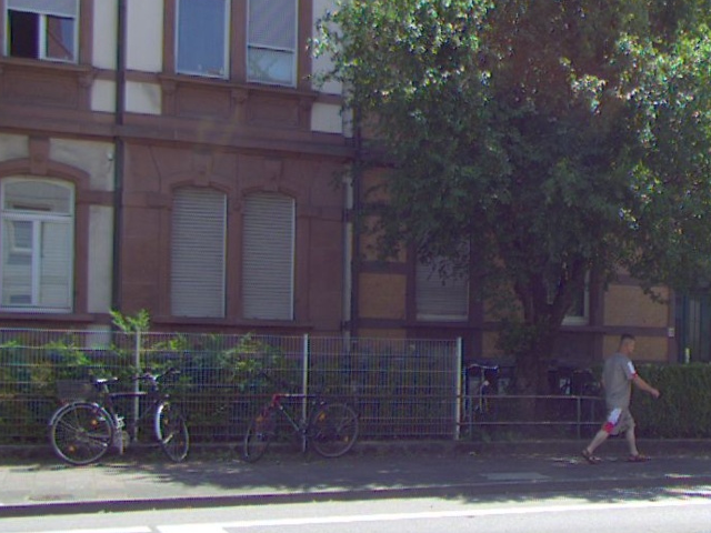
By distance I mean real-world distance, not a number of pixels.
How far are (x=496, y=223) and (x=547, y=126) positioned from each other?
151 centimetres

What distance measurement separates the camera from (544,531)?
873 cm

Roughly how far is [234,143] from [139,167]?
158cm

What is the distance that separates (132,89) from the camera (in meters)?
18.0

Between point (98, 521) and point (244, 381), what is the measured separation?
15.5ft

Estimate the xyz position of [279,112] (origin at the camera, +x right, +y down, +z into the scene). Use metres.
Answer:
(-1.23, -2.46, 18.78)

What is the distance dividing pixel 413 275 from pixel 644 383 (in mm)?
6653

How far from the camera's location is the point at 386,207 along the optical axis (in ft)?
51.9

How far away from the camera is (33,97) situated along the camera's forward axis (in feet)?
58.0

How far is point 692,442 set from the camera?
1532cm

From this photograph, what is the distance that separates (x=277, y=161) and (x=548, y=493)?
917 centimetres

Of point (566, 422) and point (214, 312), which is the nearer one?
point (566, 422)

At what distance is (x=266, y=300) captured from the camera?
18.7 metres

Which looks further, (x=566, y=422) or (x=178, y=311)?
(x=178, y=311)

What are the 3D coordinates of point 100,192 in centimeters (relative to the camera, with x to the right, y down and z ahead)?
(-398, -109, 1789)

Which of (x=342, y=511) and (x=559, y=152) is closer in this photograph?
(x=342, y=511)

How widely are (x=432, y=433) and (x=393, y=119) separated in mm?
3969

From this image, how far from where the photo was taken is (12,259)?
1770 centimetres

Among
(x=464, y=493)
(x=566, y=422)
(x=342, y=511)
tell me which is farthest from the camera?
(x=566, y=422)

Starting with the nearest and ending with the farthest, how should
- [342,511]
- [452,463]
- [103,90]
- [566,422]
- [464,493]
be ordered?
[342,511] < [464,493] < [452,463] < [566,422] < [103,90]

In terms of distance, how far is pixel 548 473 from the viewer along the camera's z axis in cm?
1199

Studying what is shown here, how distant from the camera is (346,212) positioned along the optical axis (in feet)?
55.3

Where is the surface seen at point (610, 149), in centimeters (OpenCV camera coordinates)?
(353, -155, 1497)
